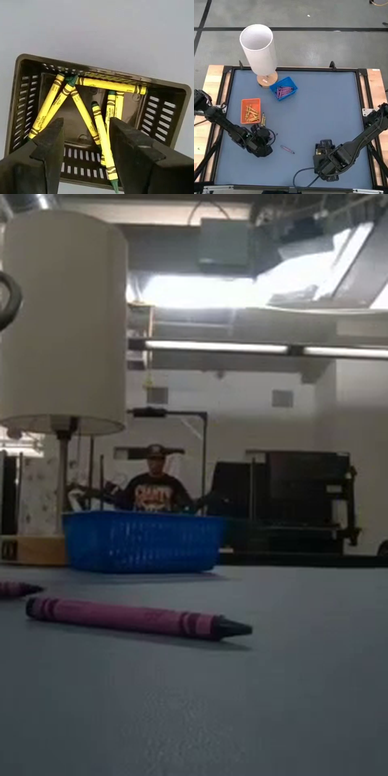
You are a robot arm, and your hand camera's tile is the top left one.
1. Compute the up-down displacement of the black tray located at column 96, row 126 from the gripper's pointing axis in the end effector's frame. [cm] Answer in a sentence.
To bring the jaws onto the black tray located at column 96, row 126 vertically in the wrist view, the gripper should travel 5.2 centimeters down.
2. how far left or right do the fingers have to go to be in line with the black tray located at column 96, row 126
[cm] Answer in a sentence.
For the fingers to line up with the black tray located at column 96, row 126, the hand should shift 1.9 centimeters right.
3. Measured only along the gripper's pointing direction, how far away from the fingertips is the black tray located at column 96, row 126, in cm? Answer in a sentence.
The black tray located at column 96, row 126 lies ahead of the gripper tips, along the gripper axis, by 8.9 centimeters.
